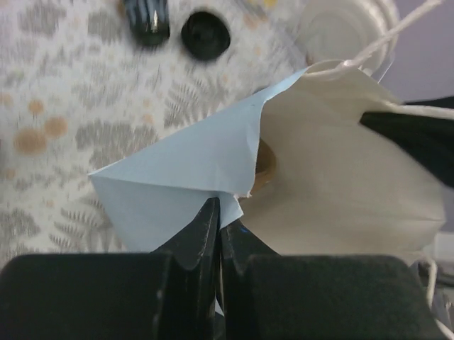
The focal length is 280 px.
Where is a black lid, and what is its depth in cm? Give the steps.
Pixel: (206, 37)
Opposite edges: (188, 19), (221, 52)
Apparent span = sqrt((221 - 188)^2 + (52 - 19)^2) = 47 px
Actual span ≈ 8.3 cm
Depth = focal length * actual span / apparent span = 280 * 8.3 / 47 = 49.4 cm
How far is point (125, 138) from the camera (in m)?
0.47
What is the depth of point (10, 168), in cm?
39.1
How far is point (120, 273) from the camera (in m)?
0.03
